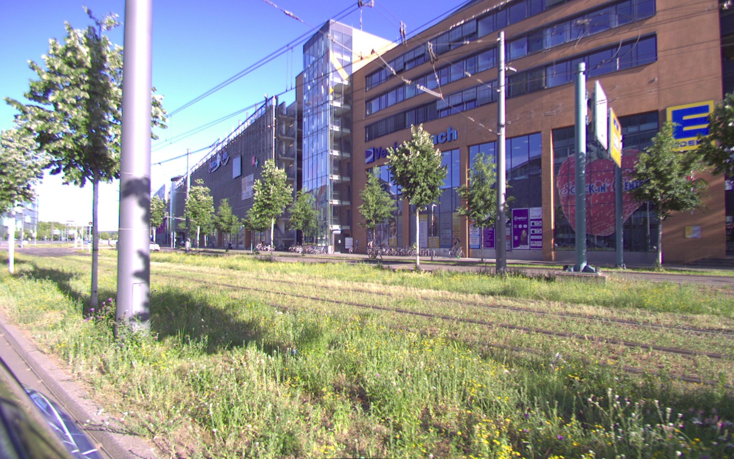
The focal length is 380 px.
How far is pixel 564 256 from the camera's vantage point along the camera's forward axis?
30129mm

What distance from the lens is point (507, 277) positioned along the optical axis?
14.5m

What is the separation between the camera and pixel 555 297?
10.7 meters

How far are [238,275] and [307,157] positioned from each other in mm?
37596

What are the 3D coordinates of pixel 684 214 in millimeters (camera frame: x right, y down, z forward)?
(21275, -897, 25124)

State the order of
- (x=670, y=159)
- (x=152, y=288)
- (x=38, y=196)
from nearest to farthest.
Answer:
1. (x=152, y=288)
2. (x=38, y=196)
3. (x=670, y=159)

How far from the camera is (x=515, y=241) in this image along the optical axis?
3291cm

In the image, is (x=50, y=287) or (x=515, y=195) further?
(x=515, y=195)

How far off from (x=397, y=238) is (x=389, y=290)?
3115 centimetres

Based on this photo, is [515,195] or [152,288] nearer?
[152,288]

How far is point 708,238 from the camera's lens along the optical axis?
2434 centimetres

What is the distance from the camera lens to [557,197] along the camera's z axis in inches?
1202

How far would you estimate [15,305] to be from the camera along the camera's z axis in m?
7.57

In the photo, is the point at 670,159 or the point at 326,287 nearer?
the point at 326,287

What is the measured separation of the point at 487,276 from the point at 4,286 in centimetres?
1560

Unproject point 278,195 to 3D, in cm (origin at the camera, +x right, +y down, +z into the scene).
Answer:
(-523, -202, 2407)

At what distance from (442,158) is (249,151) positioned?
62186 mm

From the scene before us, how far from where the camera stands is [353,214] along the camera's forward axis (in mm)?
49965

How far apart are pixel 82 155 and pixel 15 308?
299cm

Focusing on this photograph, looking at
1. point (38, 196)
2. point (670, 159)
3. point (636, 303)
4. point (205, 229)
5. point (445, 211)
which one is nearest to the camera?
point (636, 303)

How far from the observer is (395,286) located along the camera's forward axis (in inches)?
537

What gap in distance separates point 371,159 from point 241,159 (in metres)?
35.6

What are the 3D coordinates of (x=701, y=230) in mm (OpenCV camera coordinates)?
(21912, 111, 24577)
